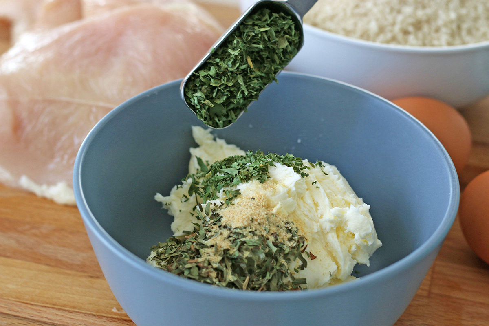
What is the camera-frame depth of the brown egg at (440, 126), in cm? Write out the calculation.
Opposite edges: (396, 99), (461, 170)
Physical size across the view ≈ 3.4 cm
Apparent size = √((461 - 396)² + (170 - 99)²) = 96 px
Focal length ≈ 840 px
Depth = focal length × physical size / apparent size = 840 × 3.4 / 96 = 29.8 cm
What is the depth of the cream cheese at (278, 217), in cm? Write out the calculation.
Opposite edges: (157, 193), (371, 255)
Physical size across the view ≈ 6.3 cm
Apparent size = √((371 - 157)² + (255 - 193)²) = 223 px
Depth = focal length × physical size / apparent size = 840 × 6.3 / 223 = 23.7 cm
